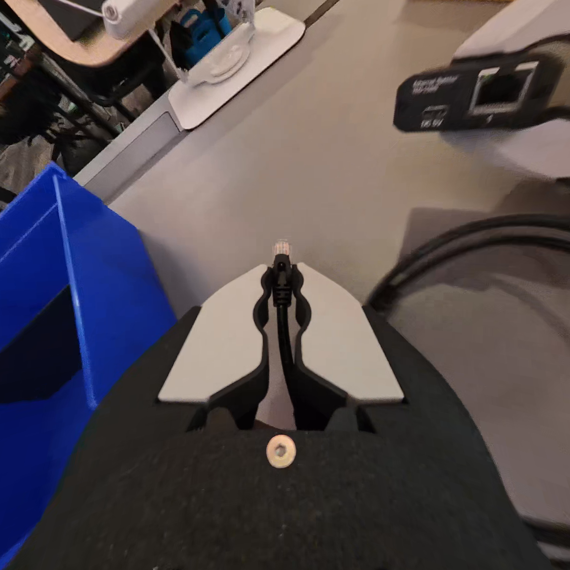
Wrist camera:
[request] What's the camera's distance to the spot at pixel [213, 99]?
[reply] 365 millimeters
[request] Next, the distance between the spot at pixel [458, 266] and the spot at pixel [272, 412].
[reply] 166 millimeters
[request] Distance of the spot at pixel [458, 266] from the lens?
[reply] 162 millimeters
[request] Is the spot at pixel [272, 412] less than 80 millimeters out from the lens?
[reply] no
